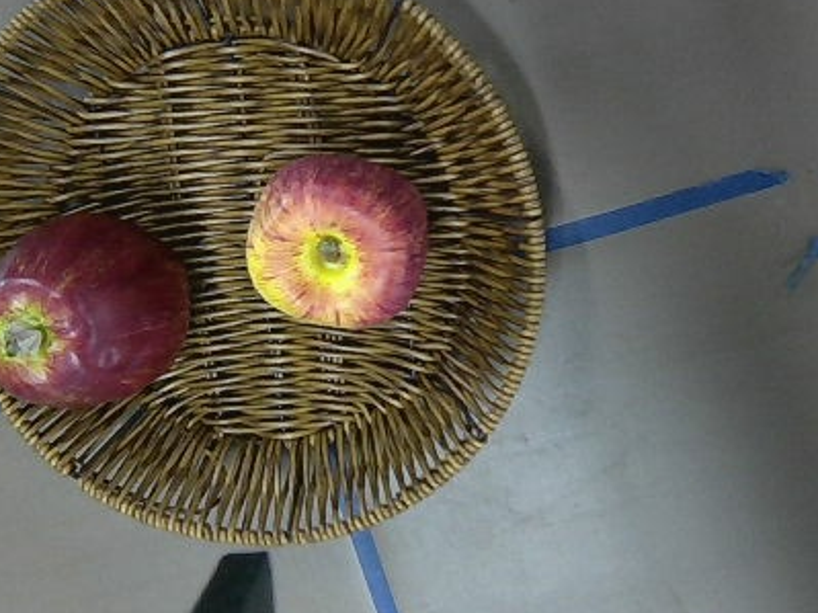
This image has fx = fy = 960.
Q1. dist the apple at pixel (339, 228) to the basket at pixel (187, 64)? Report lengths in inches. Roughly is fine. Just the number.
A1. 5

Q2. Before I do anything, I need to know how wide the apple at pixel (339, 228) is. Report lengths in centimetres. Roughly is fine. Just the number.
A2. 7

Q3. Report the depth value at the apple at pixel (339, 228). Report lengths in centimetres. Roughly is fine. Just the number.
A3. 36

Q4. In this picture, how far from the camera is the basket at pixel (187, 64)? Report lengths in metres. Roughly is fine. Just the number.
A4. 0.42

